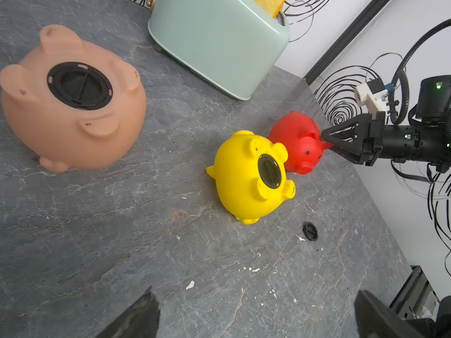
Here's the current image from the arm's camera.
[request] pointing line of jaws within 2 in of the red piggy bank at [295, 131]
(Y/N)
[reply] N
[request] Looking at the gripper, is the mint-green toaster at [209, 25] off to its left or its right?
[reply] Left
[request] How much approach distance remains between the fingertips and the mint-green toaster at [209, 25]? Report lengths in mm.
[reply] 369 mm
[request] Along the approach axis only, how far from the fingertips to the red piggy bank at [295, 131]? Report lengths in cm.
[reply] 33.5 cm
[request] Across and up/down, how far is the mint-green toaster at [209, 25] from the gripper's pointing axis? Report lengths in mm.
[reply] Left by 77 mm, up by 135 mm
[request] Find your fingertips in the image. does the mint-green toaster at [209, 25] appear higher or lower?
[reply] Higher
